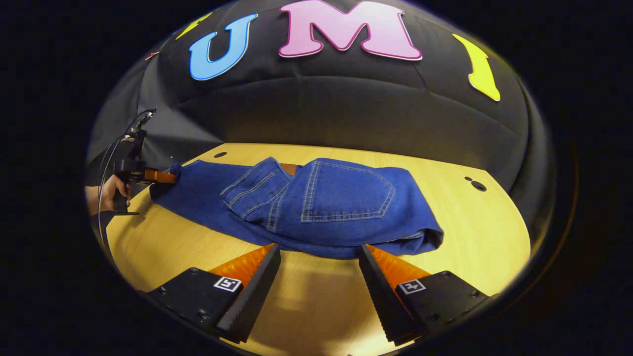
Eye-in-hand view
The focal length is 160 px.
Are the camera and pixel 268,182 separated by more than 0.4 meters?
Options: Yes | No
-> No
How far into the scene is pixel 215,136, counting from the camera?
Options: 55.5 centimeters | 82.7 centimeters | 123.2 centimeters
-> 55.5 centimeters
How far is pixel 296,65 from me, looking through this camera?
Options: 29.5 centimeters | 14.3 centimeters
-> 29.5 centimeters
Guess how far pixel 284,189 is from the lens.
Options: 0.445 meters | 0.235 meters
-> 0.235 meters
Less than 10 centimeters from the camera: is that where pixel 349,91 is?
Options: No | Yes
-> No
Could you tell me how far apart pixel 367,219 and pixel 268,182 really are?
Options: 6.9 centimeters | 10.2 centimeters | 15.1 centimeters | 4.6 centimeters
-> 15.1 centimeters
